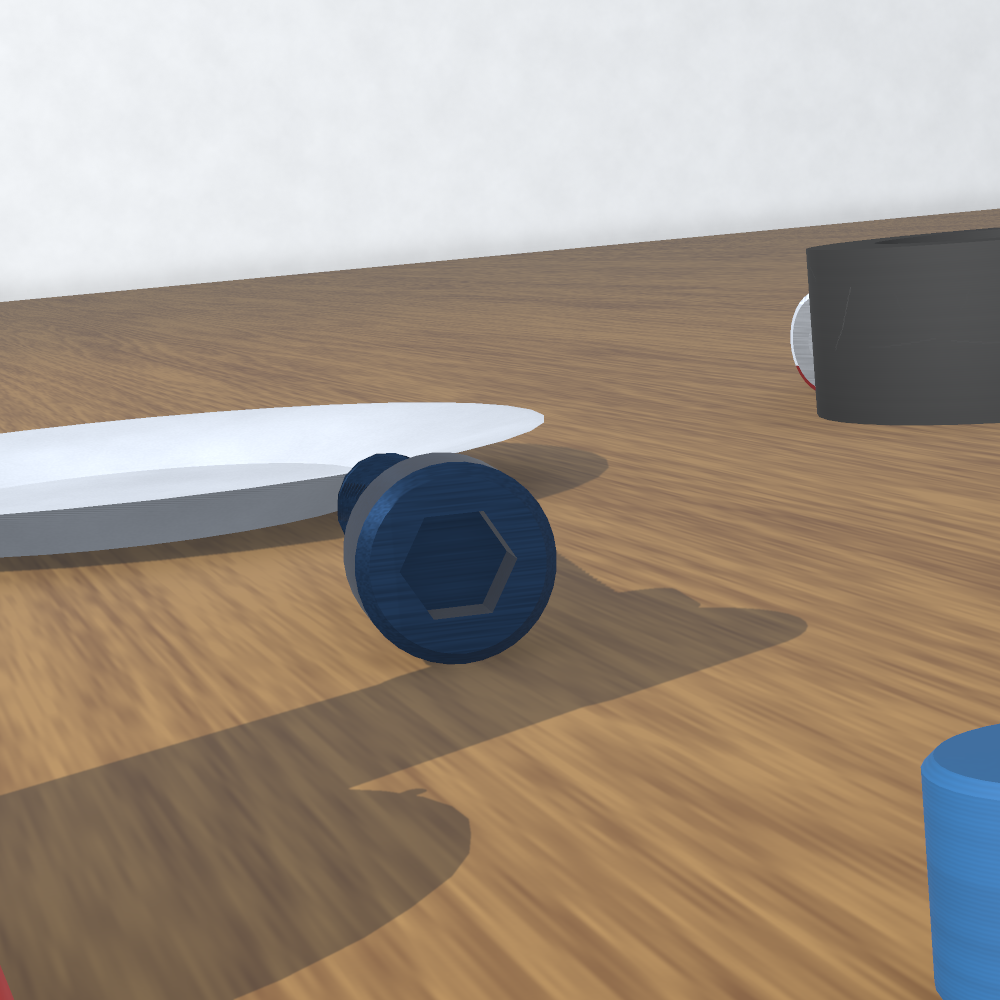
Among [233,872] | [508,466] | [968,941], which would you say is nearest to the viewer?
[968,941]

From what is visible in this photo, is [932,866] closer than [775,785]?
Yes

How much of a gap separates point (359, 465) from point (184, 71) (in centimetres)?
253.6

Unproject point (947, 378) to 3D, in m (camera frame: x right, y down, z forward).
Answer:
(0.119, -0.032, 0.610)

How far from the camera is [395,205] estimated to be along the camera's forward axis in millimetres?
2966

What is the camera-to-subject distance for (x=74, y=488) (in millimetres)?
605

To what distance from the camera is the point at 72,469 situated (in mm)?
636

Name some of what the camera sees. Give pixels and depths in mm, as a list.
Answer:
- bolt [445, 554]: 353 mm

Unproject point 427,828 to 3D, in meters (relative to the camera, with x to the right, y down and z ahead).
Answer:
(-0.008, 0.037, 0.258)

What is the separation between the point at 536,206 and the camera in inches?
118.97

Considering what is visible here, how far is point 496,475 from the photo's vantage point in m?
0.346

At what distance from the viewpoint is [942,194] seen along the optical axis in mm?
3192

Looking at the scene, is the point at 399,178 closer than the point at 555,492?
No

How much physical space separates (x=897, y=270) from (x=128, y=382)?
546 millimetres

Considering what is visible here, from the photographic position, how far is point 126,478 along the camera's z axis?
0.618 m

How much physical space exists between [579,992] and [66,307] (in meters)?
2.223

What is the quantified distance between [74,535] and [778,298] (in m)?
0.874

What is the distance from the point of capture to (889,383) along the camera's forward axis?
2.038ft
